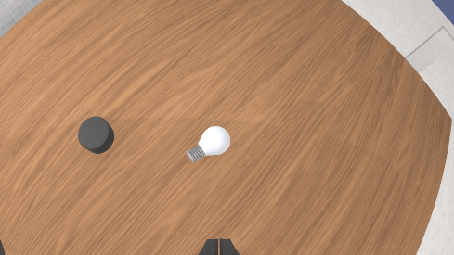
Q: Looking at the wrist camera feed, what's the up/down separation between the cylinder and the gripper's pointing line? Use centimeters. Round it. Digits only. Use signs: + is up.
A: +7
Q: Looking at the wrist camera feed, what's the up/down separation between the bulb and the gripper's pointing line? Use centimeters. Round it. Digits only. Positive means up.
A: +6
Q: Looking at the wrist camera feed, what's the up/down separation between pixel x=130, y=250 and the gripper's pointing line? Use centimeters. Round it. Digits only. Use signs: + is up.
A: -7
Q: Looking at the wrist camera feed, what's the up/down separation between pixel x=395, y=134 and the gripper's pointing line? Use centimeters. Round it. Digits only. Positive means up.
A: +8
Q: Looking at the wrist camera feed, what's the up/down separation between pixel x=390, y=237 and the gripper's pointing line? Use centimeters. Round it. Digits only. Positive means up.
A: -9
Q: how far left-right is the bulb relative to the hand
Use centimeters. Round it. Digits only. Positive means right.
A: -1
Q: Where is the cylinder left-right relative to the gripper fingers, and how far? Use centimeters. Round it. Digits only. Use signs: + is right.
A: -15
